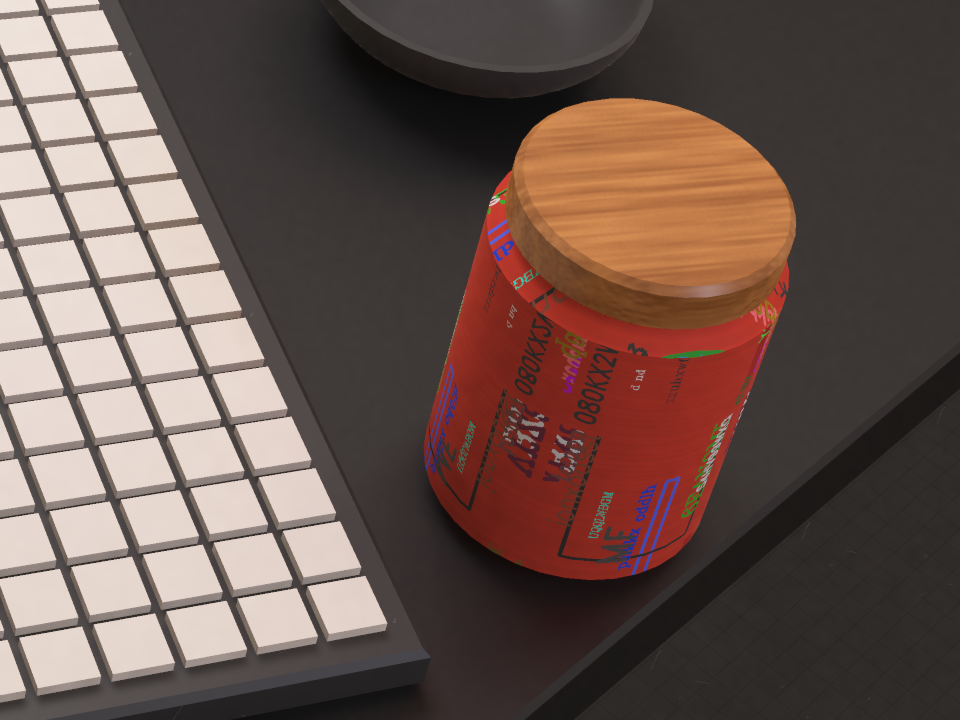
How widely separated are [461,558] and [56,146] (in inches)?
6.88

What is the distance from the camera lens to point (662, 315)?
74.3cm

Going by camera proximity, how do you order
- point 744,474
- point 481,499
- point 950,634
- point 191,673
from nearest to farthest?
point 191,673 < point 481,499 < point 744,474 < point 950,634

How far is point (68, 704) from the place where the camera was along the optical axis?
73.4 centimetres

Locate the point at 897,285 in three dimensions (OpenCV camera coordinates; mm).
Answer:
(128, -23, 927)

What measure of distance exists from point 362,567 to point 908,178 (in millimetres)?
270

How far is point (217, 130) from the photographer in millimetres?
914

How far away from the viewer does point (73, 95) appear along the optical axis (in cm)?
88.7

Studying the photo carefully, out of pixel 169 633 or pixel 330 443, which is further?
pixel 330 443

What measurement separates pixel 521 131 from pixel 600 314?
204mm

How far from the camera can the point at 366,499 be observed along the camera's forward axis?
82.0 cm

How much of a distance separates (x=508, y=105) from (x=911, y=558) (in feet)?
4.12

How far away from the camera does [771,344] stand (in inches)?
35.31

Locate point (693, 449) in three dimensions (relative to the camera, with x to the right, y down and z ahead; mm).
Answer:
(55, 23, 782)

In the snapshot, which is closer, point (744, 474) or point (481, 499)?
point (481, 499)

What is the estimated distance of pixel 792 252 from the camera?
0.93 meters

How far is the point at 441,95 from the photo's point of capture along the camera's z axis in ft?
3.11
